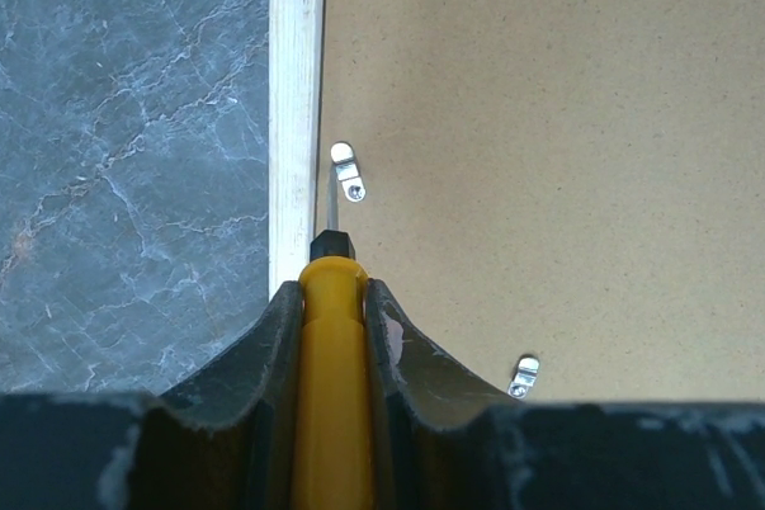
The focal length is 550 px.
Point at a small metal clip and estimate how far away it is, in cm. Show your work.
Position in the image: (343, 156)
Endpoints: (338, 142), (356, 201)
Apparent size = sqrt((356 - 338)^2 + (201 - 142)^2) = 62 px
True size: about 2.3 cm
Depth = focal length * true size / apparent size = 550 * 2.3 / 62 = 20.4 cm
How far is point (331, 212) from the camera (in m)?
0.211
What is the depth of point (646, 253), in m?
0.195
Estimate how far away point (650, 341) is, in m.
0.210
